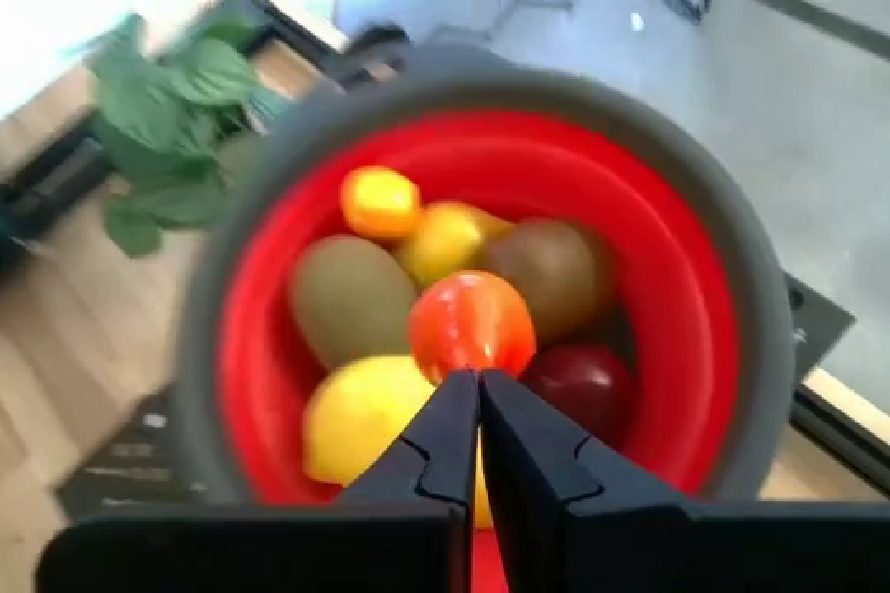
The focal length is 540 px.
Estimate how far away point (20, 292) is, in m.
0.49
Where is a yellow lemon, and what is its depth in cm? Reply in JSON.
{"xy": [365, 404], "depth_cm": 17.7}
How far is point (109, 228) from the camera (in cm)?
41.4
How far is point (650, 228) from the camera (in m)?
0.20
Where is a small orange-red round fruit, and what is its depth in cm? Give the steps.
Position in the image: (379, 191)
Edge pixels: (340, 203), (419, 203)
Size in the image = 419 - 340 = 79 px
True size ≈ 3.2 cm
Distance = focal length * true size / size in the image = 540 * 3.2 / 79 = 21.9 cm
